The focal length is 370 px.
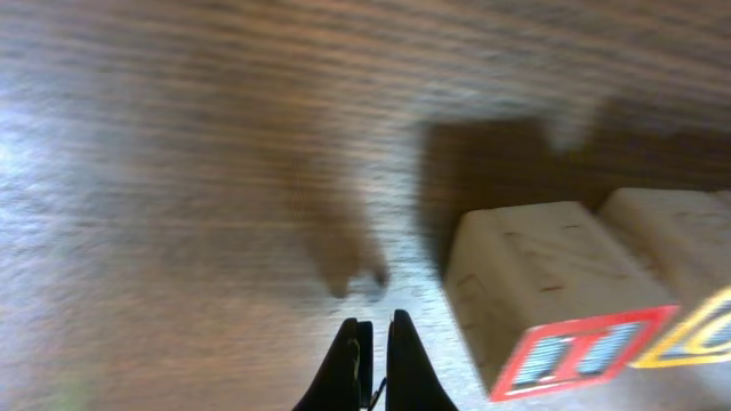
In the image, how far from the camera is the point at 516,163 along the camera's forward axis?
0.078m

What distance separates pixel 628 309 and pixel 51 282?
11.3cm

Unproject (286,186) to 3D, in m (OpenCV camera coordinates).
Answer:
(-0.016, -0.004, 0.073)

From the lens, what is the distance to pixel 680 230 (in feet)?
0.257

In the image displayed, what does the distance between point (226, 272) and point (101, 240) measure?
0.083 feet

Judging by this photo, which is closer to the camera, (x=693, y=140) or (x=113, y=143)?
(x=113, y=143)

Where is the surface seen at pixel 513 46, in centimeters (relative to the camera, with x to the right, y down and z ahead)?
(2.5, -2.7, 6.2)

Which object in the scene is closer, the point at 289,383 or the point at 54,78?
the point at 54,78

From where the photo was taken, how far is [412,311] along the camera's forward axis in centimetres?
10.6

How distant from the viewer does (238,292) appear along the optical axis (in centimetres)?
9.0

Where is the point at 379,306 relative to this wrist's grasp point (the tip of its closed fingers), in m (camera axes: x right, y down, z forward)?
(0.005, -0.006, 0.007)

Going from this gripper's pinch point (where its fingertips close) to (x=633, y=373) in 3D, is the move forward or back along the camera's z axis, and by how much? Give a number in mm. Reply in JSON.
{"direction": "forward", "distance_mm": 70}

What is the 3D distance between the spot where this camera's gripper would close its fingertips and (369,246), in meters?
0.026

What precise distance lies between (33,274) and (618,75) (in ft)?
0.404

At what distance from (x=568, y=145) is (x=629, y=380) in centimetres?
15.3

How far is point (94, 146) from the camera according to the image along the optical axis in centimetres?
6.2

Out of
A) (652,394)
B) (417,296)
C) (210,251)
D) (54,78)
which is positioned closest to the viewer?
(54,78)

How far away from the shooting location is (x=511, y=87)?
6.7cm

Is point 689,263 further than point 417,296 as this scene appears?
No

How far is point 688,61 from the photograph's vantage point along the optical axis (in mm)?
69

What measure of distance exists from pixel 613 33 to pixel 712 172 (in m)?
0.054

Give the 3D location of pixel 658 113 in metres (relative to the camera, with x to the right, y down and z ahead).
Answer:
(0.061, -0.019, 0.076)

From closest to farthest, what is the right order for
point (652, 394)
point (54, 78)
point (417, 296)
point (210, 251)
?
point (54, 78), point (210, 251), point (417, 296), point (652, 394)

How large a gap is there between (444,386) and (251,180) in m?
0.114

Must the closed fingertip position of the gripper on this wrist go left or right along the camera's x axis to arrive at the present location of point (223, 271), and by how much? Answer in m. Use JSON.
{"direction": "left", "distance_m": 0.032}

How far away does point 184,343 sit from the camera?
99mm

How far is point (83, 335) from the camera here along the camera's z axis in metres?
0.090
